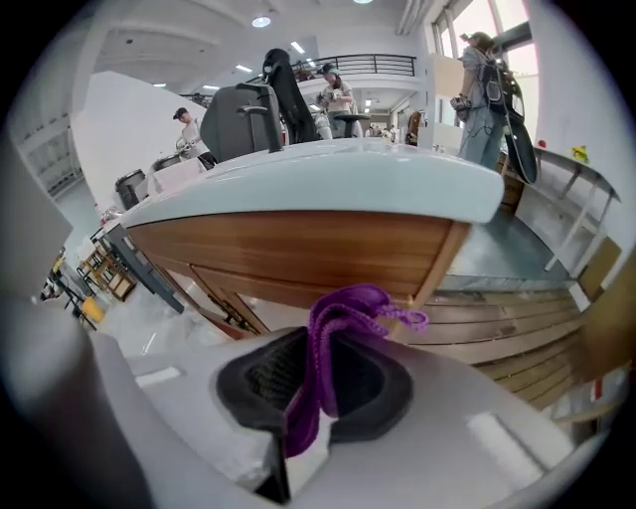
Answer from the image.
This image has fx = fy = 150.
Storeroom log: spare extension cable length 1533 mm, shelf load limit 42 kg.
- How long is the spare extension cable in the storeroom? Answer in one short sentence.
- The spare extension cable is 1533 mm long.
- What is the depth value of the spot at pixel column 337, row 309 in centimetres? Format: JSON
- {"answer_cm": 10.3}
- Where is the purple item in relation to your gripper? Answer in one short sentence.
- It is between the gripper's two black fingertips.
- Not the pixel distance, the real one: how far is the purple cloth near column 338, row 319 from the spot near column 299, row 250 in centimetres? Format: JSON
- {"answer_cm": 5.9}
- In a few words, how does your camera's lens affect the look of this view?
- Strong fisheye distortion, dark corners
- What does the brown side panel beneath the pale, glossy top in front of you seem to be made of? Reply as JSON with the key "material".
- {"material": "wood"}
